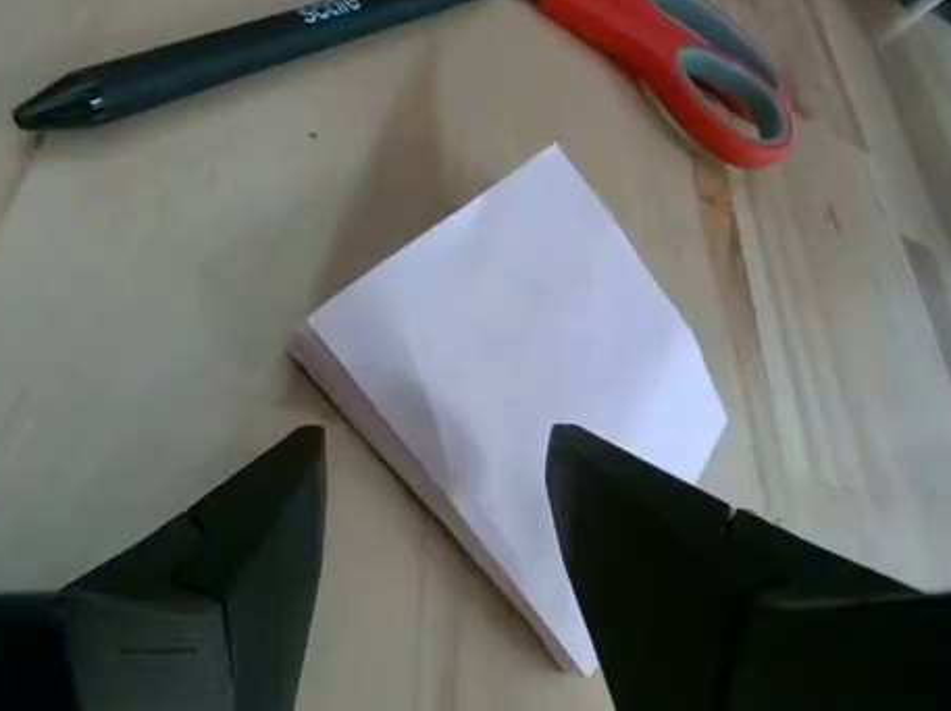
Operator: Which side edge, left or right, could the small red-handled scissors at (631,13) reach only after the longer sideways trip?
Robot: Left.
Operator: Suppose the picture were reflected as in a mirror. Where would the gripper sit relative to the small red-handled scissors at (631,13), left or right?
Robot: Right.
Operator: Which side edge, right or left, would the black pen at (117,88) leave the frame through if it took the longest horizontal path out?
Robot: Right.
Operator: In a nearest-first ordering of the black pen at (117,88) and the small red-handled scissors at (631,13) by distance from the camera, would placing the small red-handled scissors at (631,13) first be correct or wrong?
Robot: Wrong.
